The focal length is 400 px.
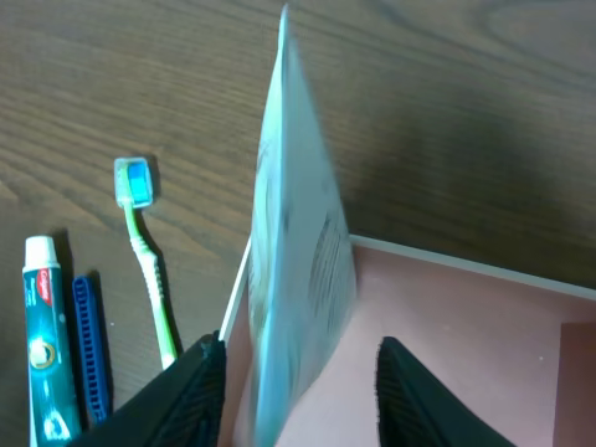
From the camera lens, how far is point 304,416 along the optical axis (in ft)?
0.809

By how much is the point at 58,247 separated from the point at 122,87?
134 millimetres

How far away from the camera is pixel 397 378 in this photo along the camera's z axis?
0.254 feet

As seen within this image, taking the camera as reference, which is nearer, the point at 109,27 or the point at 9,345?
the point at 9,345

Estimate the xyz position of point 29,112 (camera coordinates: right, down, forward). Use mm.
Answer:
(-215, -89, 318)

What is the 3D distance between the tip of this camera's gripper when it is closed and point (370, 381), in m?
0.174

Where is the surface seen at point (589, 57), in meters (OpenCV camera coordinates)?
(0.221, -0.126, 0.303)

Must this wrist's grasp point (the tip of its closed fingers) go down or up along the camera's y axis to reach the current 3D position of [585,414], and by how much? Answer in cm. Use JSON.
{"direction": "down", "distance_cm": 6.7}

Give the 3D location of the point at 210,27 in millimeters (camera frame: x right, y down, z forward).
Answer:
(-72, -162, 330)

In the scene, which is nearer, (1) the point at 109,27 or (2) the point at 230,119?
(2) the point at 230,119

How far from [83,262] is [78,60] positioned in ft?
0.564

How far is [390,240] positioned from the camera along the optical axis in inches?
10.82

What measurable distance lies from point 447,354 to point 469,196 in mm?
108

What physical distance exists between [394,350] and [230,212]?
213 mm

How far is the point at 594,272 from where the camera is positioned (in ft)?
0.857

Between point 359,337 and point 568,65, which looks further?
point 568,65

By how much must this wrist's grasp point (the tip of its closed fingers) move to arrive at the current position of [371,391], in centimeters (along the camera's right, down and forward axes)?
(4.6, 6.9, 15.3)

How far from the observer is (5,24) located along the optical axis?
1.128ft

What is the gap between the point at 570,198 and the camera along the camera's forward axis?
275 millimetres

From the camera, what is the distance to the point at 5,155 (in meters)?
0.309

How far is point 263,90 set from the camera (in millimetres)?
312

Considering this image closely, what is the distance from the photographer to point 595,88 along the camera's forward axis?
0.972 feet

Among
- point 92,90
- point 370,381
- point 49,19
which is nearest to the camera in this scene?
point 370,381

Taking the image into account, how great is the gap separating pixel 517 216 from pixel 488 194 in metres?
0.024

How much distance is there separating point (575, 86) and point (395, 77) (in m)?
0.133

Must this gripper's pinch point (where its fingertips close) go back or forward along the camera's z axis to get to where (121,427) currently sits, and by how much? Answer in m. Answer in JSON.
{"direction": "back", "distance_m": 0.035}

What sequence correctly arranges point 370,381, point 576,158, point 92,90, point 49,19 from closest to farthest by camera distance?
point 370,381 < point 576,158 < point 92,90 < point 49,19
